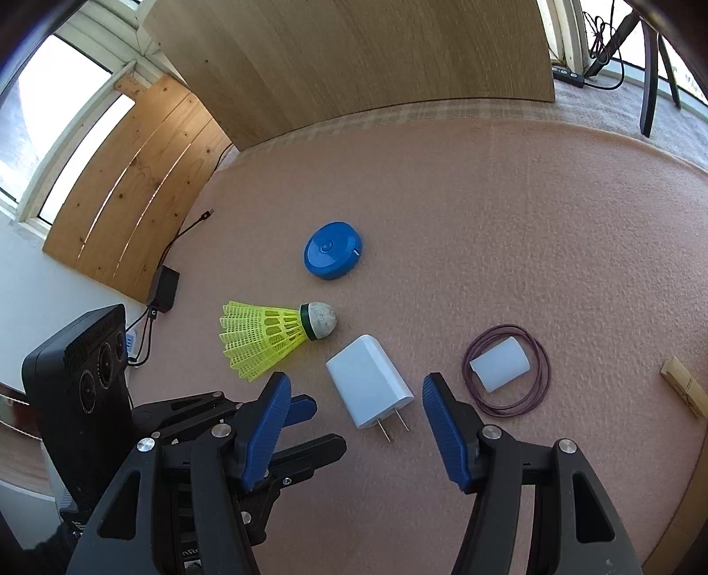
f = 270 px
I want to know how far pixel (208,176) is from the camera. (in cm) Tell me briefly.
The estimated depth of pixel (208,176) from the camera is 48.9 cm.
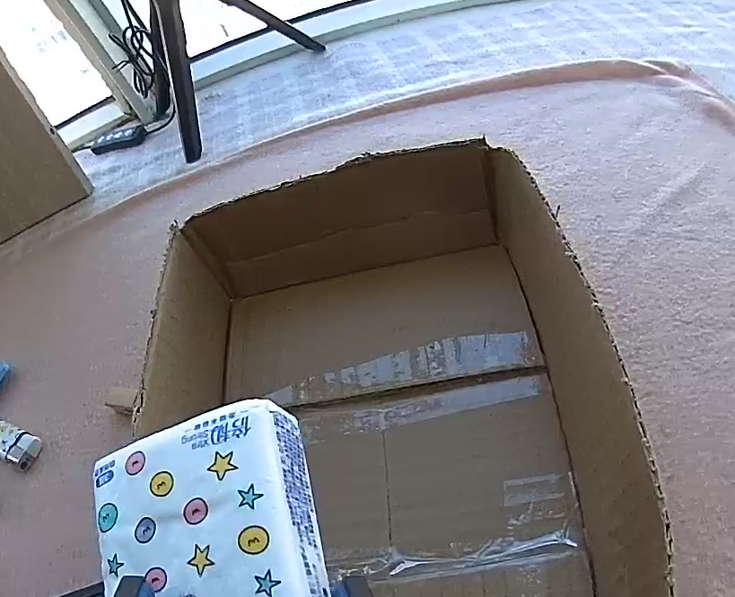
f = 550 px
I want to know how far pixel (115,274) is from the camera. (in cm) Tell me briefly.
The estimated depth of pixel (115,274) from the camera is 36.9 cm.
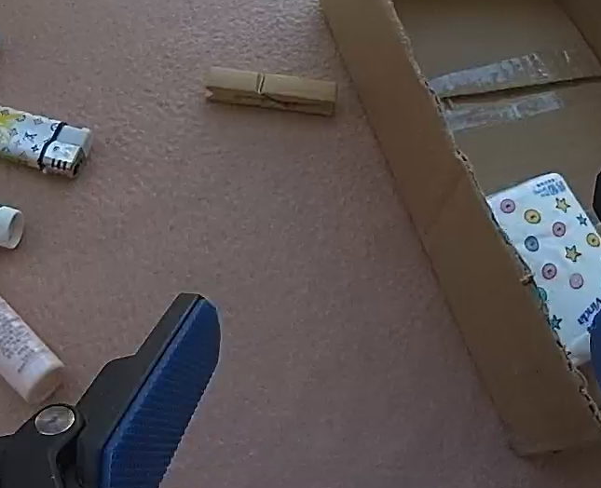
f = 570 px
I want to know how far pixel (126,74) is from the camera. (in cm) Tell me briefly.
The estimated depth of pixel (126,74) from the camera is 25.9 cm.
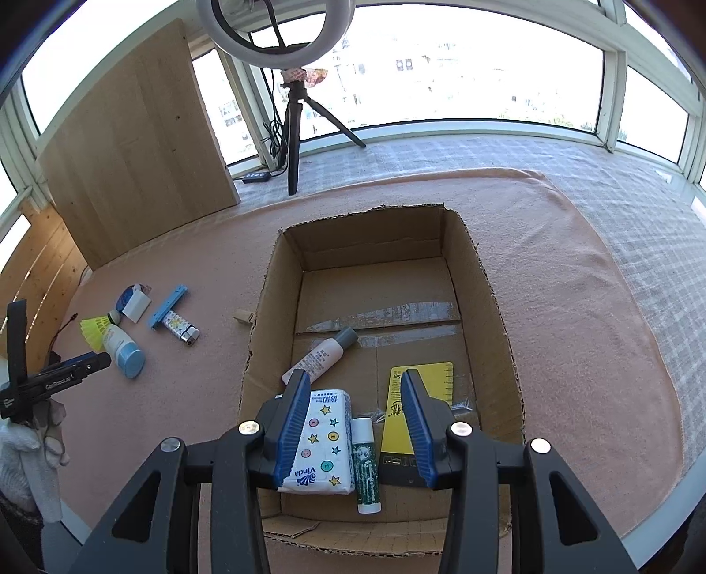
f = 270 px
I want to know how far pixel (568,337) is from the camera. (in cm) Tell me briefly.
The estimated depth of pixel (568,337) from the camera is 19.9 cm.
